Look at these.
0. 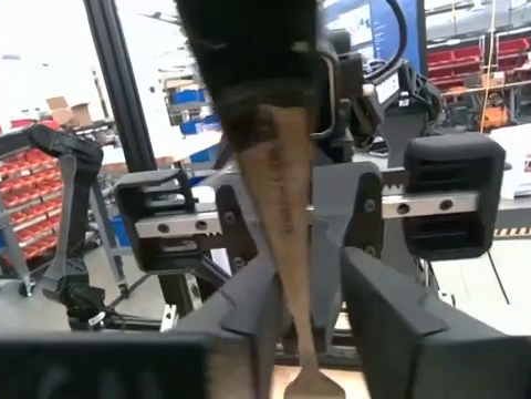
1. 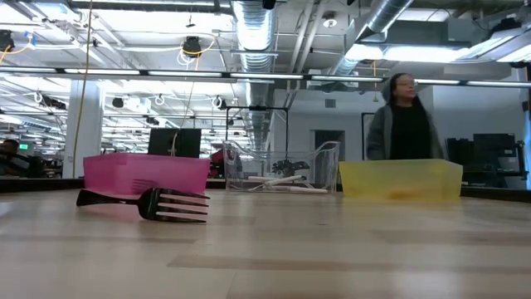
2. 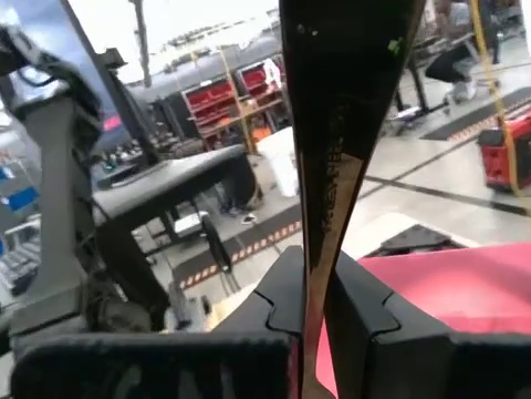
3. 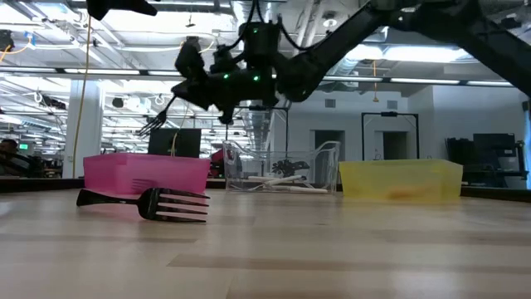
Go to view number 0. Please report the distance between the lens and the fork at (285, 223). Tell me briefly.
The camera is 7.9 cm from the fork at (285, 223).
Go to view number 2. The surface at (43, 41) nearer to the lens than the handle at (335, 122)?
no
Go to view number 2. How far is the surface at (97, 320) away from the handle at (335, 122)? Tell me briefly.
Straight line: 31.4 cm.
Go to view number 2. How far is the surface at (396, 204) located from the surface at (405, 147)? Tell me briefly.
Straight line: 131.6 cm.
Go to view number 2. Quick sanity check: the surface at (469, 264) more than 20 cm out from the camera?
yes
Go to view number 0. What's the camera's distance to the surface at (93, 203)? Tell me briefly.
Looks like 253.9 cm.
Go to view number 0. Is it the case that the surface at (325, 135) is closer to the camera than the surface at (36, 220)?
yes
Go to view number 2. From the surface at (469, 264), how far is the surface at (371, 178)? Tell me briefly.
About 310.2 cm apart.
